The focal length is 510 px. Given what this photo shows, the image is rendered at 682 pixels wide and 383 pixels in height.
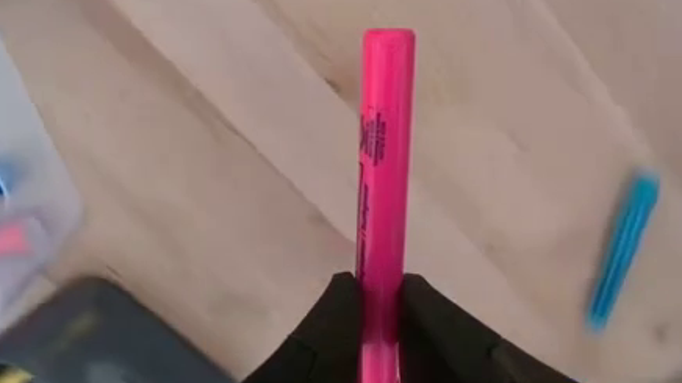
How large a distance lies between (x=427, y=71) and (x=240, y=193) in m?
0.11

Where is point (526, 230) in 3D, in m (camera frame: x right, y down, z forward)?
(0.094, 0.020, 0.258)

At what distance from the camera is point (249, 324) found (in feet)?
0.91

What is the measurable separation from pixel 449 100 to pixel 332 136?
0.06m

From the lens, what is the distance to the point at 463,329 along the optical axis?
0.08 meters

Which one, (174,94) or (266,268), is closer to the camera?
(174,94)

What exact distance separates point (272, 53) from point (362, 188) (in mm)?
151

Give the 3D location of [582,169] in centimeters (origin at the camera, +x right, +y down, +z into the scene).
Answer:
(11.8, -1.0, 24.7)

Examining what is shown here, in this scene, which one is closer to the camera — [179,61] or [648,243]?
[179,61]

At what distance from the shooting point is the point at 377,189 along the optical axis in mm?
95

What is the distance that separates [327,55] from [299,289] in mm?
121

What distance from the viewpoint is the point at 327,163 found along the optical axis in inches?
9.75

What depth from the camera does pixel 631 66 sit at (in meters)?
0.23

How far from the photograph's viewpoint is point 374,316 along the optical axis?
0.330 ft

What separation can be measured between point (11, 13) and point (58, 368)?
159 millimetres

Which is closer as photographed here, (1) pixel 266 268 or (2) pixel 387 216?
(2) pixel 387 216

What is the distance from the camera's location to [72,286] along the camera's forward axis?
0.27 m

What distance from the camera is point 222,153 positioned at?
0.808 ft

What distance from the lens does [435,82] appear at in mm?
236

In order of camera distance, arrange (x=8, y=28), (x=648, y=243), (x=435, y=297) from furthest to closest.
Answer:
1. (x=648, y=243)
2. (x=8, y=28)
3. (x=435, y=297)

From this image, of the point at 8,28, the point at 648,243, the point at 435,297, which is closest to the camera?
the point at 435,297

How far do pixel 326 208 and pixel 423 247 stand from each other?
0.05m

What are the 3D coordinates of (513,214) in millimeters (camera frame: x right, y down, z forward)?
(87, 12, 255)
